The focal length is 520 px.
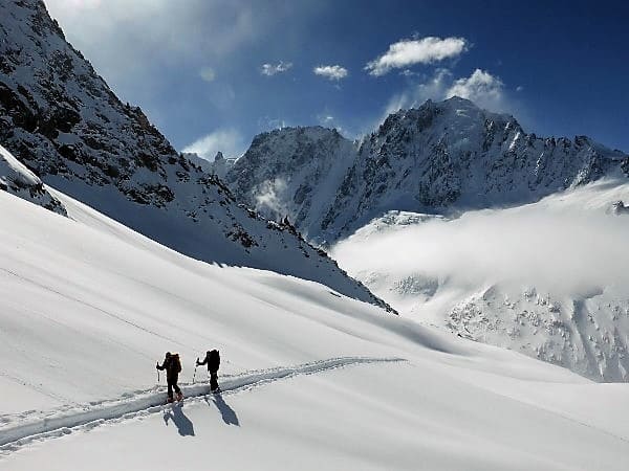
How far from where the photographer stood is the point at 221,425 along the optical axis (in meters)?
11.7

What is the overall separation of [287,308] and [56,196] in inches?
1130

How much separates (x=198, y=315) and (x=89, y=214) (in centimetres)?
3551

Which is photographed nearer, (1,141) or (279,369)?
(279,369)

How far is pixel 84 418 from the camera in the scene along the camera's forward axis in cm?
993

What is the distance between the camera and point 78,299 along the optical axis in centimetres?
1652

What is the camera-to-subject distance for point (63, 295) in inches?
643

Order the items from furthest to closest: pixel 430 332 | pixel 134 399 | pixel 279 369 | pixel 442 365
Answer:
pixel 430 332 > pixel 442 365 > pixel 279 369 > pixel 134 399

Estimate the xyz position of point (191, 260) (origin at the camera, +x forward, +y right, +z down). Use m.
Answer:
(48.66, -11.55, 2.31)

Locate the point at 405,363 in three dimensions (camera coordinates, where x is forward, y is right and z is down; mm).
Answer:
(30031, 5247, 7430)

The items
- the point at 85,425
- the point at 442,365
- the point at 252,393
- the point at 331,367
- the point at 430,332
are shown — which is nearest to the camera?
the point at 85,425

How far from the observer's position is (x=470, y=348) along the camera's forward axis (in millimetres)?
71938

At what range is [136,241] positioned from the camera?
47719 millimetres

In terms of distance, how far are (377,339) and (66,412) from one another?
125 ft

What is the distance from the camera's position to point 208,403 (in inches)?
510

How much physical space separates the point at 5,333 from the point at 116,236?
3664 centimetres

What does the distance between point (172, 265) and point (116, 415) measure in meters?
27.8

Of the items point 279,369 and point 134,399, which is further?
point 279,369

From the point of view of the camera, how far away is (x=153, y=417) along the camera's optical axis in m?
11.1

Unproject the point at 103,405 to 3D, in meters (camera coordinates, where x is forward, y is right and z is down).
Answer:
(10.61, -4.32, 3.48)

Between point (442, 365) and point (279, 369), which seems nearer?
point (279, 369)

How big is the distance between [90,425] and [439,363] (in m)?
35.5

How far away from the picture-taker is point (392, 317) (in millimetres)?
64750
